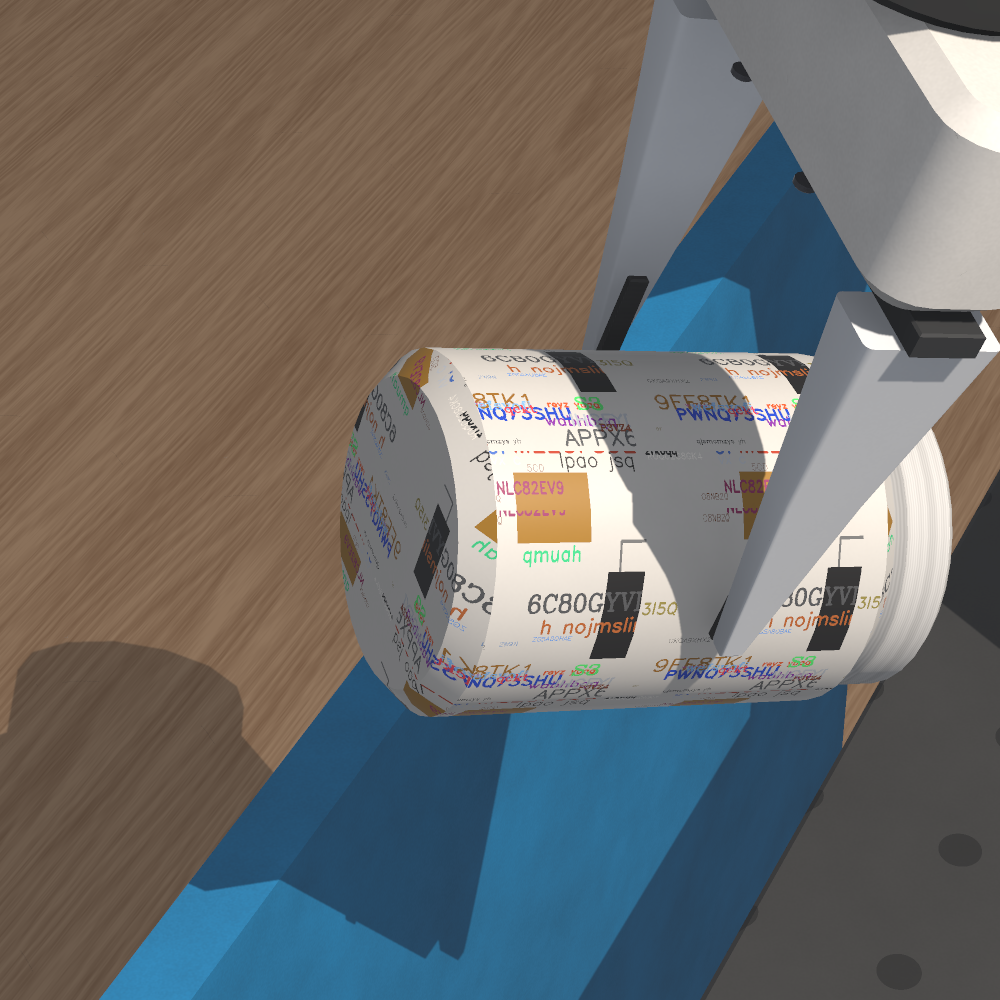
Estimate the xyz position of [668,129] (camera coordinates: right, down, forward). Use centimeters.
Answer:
(3.6, -7.9, 56.8)

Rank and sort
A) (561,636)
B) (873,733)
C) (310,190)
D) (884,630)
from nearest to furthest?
(561,636) → (884,630) → (873,733) → (310,190)

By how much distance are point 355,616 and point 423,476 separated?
0.051 metres

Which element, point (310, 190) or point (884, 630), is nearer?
point (884, 630)

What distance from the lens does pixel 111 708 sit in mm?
1965

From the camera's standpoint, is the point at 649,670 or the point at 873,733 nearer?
the point at 649,670

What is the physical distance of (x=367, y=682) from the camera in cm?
72.0

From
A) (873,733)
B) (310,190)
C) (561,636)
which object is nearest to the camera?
(561,636)

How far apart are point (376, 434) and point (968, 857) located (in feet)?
1.054

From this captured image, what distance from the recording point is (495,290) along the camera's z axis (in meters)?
2.329

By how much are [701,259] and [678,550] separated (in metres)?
0.315

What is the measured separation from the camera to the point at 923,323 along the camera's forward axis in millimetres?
484

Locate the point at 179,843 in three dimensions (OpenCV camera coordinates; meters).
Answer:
(-0.224, 0.240, 1.866)

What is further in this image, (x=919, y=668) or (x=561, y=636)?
(x=919, y=668)

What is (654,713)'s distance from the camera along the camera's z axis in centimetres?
92.4

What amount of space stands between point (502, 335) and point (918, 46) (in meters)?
1.816

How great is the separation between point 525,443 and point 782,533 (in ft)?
0.186

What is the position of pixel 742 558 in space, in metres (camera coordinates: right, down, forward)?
(0.049, 0.012, 0.544)

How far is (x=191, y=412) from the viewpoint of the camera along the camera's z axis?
221.6 cm

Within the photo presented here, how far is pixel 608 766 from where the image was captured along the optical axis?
89.3 cm

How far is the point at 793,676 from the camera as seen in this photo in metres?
0.587

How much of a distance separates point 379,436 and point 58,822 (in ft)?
4.442

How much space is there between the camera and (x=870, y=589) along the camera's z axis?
1.898ft
